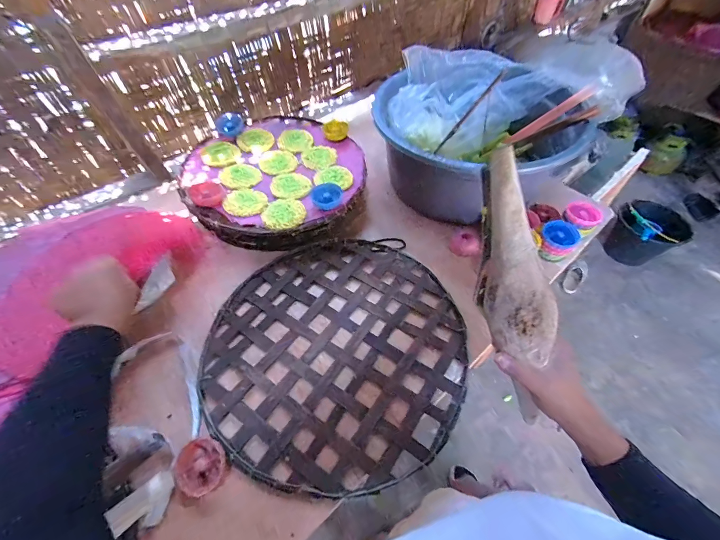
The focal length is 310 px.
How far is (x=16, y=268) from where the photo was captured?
554 millimetres

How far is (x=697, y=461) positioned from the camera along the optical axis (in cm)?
116.6

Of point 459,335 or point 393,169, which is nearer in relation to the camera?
point 459,335

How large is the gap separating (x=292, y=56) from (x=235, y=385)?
0.91m

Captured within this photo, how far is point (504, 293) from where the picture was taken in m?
0.29

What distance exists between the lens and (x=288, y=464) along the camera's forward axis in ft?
1.30

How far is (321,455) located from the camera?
0.40 meters

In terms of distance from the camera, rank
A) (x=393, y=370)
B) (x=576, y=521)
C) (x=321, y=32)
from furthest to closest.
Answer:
(x=321, y=32), (x=393, y=370), (x=576, y=521)

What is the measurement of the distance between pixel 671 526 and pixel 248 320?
0.55m

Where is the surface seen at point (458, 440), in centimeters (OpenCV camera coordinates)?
(38.3, 66.3, 121.2)

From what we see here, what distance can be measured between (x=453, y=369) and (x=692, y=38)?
2484 millimetres

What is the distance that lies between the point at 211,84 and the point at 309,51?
0.986 feet

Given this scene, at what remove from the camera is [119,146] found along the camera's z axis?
78.8 centimetres

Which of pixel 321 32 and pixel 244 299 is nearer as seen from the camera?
pixel 244 299

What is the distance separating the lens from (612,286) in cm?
158.5

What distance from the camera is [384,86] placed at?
2.199 feet

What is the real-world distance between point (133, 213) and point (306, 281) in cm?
40.8

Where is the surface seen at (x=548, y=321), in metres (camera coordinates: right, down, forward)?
(0.180, 0.049, 0.298)

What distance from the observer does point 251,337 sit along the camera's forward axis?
1.634 feet

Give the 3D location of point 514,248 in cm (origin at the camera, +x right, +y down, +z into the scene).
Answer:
(13.3, -1.9, 26.8)

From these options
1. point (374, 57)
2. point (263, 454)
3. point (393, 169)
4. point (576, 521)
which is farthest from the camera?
point (374, 57)

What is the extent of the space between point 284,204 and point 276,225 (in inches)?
1.95

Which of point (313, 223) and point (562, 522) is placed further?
point (313, 223)
